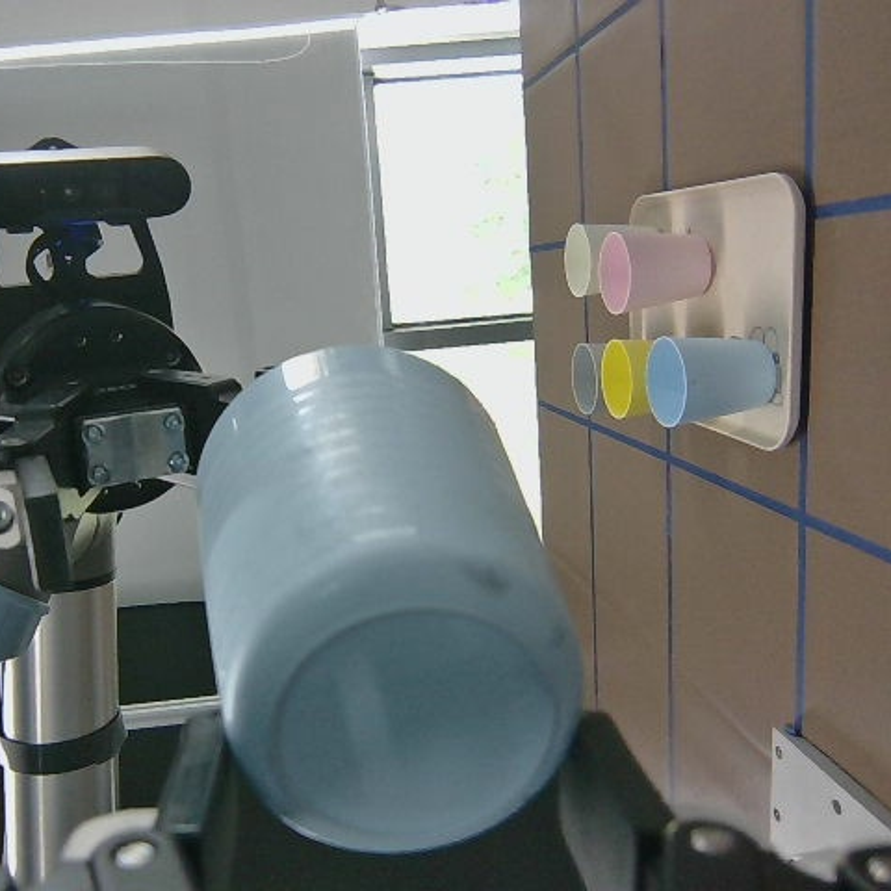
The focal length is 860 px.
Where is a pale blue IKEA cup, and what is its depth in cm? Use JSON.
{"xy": [704, 379], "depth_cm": 68.7}
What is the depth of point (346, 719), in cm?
12.7
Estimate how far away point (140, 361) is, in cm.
30.0
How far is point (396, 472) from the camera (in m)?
0.140
